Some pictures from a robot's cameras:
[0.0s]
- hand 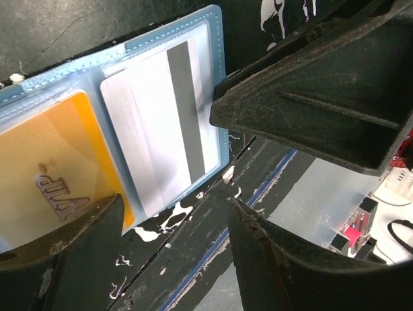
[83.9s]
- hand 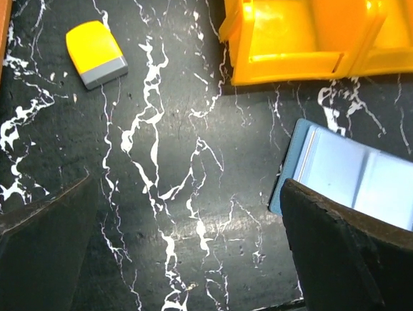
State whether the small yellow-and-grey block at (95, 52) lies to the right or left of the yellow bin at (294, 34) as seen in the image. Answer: left
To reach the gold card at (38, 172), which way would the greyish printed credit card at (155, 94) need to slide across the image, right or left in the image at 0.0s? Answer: left
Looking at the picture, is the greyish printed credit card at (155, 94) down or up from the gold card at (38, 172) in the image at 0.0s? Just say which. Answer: up
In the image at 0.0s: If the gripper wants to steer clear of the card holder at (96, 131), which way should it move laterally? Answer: right
